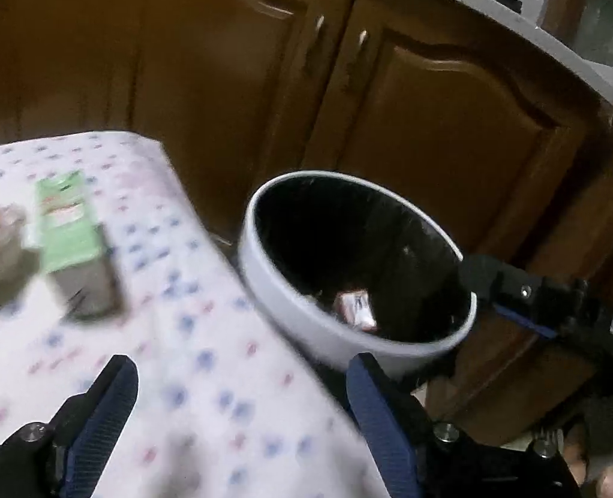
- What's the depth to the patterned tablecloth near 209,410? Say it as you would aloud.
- seventeen centimetres
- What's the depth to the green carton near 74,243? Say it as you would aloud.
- seventeen centimetres
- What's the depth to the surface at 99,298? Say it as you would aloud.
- eighteen centimetres
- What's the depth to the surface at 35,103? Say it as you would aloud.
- seventy-five centimetres
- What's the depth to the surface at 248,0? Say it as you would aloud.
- fifty-three centimetres
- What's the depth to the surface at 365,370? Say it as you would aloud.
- eleven centimetres
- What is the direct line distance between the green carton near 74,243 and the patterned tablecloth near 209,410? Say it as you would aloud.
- eleven centimetres
